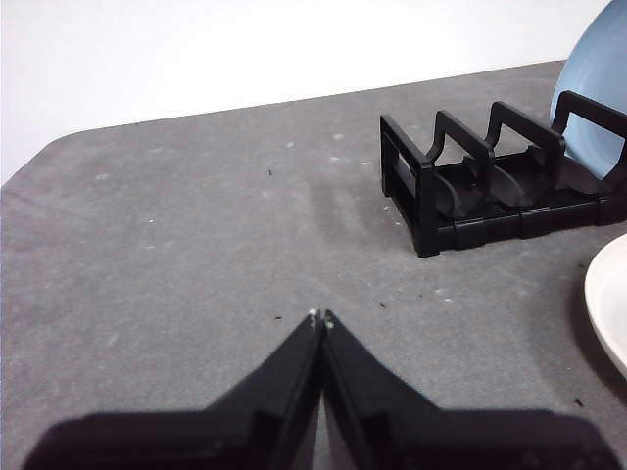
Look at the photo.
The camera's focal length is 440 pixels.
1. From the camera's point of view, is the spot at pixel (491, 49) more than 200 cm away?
No.
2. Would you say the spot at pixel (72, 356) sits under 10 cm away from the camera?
No.
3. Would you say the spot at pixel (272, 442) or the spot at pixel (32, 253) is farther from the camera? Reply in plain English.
Probably the spot at pixel (32, 253).
